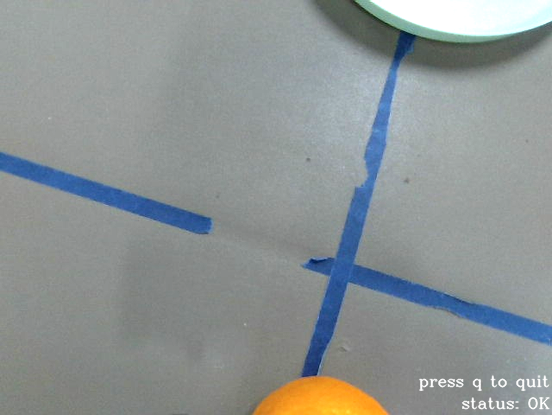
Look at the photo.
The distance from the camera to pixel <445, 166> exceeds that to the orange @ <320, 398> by 6.2 centimeters.
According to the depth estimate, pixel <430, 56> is 23.2 centimeters from the camera.
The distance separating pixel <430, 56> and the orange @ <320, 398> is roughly 19.3 centimeters.
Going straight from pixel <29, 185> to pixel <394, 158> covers 19.7 centimeters.
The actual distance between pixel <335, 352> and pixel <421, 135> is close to 12.5 centimeters.
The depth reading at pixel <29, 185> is 21.1 centimeters.
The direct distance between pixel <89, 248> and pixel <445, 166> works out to 19.5 centimeters.
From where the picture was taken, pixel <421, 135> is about 22.3 centimeters away.
